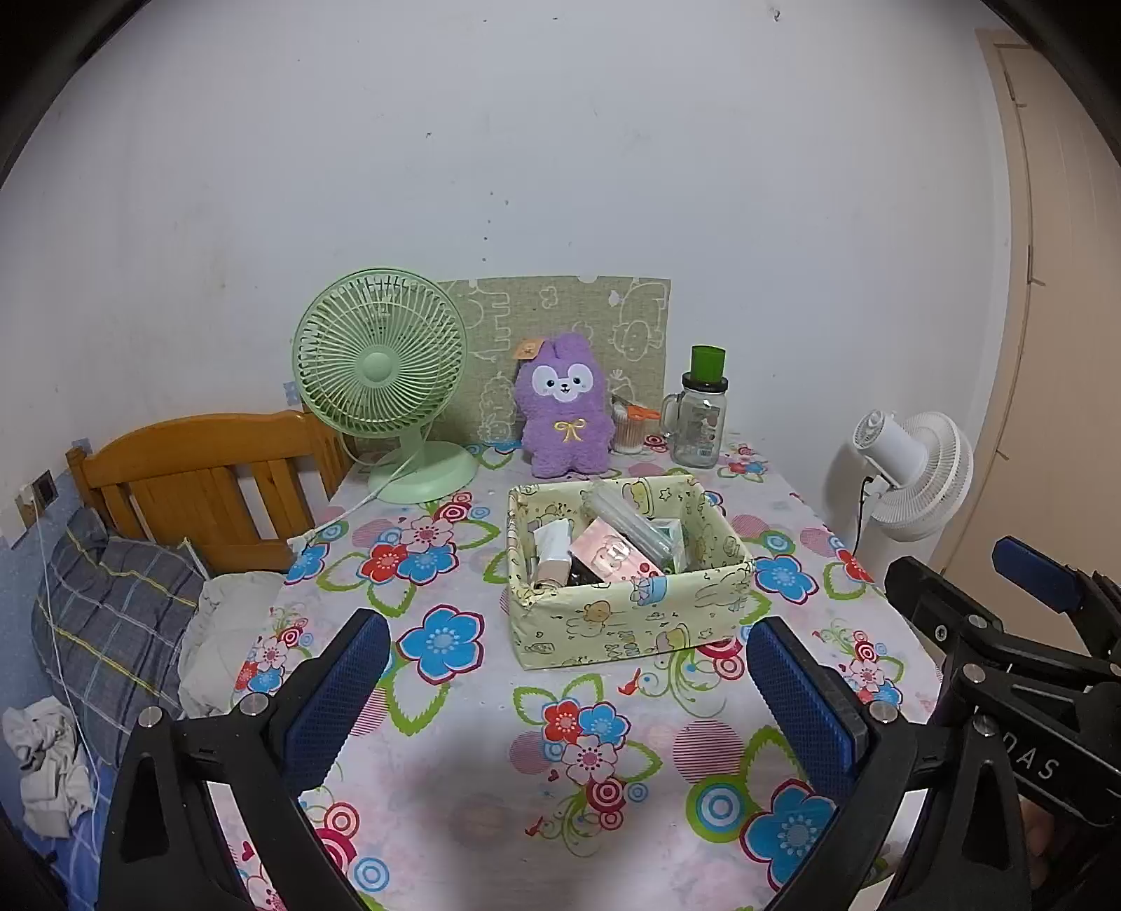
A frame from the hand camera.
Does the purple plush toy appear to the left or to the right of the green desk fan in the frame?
right
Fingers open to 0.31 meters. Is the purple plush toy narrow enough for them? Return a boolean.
true
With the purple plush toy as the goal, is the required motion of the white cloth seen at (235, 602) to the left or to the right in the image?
right
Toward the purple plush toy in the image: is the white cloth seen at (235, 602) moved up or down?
up
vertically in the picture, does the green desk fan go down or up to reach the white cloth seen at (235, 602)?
down
